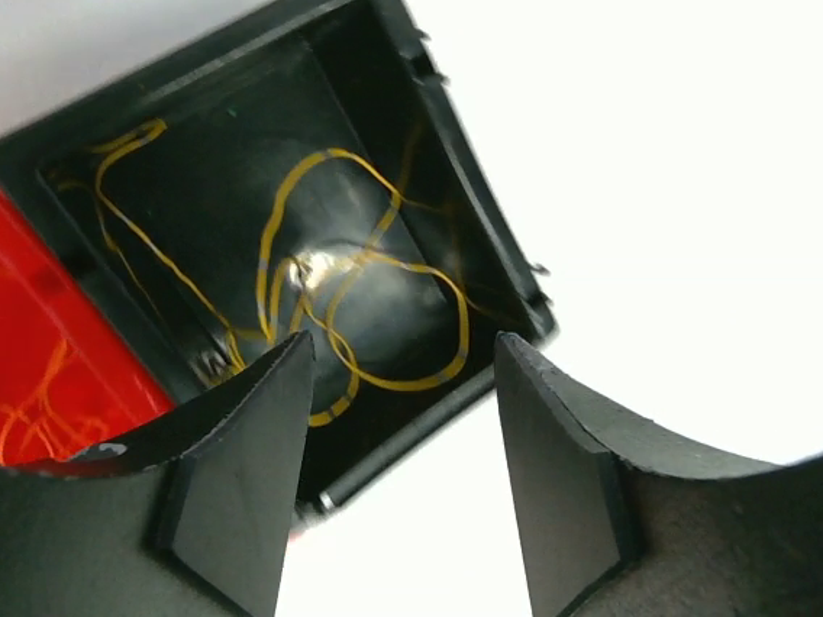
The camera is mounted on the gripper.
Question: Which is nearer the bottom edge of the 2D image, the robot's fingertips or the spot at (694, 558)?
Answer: the spot at (694, 558)

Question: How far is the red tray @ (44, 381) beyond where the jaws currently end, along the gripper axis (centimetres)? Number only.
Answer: 2.3

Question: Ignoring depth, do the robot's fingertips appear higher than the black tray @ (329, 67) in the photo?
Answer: no

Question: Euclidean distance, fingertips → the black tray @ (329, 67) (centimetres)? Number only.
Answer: 13.1

